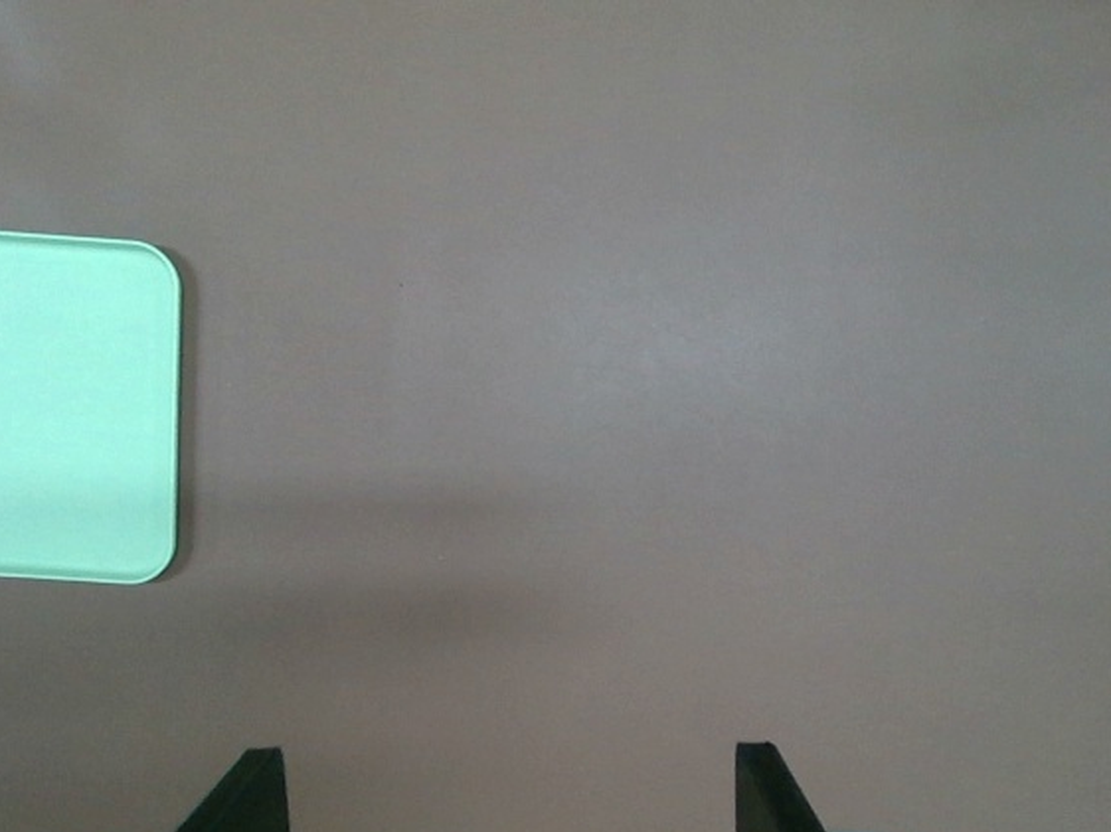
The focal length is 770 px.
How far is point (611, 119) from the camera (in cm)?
57.9
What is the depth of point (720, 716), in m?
0.626
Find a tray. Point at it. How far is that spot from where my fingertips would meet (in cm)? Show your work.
Where the fingertips would meet: at (512, 755), depth ≈ 16.4 cm
Tray: at (50, 331), depth ≈ 58.7 cm
Ahead = object depth − fingertip depth = 58.7 − 16.4 = 42.3 cm
Right of the fingertips ≈ -38.6 cm
Down from the fingertips ≈ -17.3 cm
Distance = √(ahead² + right² + down²) = √(42.3² + (-38.6)² + (-17.3)²) = 59.8 cm
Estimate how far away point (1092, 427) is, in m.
0.607
